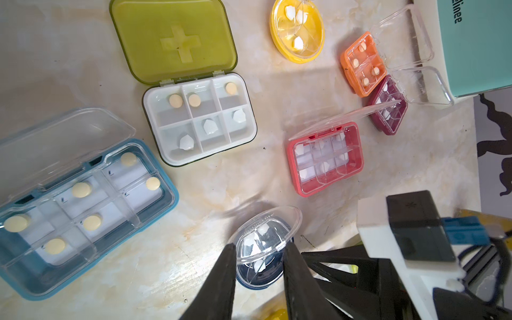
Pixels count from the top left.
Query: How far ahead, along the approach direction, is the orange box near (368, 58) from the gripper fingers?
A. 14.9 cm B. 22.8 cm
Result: B
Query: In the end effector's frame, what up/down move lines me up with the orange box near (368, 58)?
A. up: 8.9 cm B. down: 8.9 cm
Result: A
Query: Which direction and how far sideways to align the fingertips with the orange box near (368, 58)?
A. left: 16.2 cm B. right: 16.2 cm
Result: B
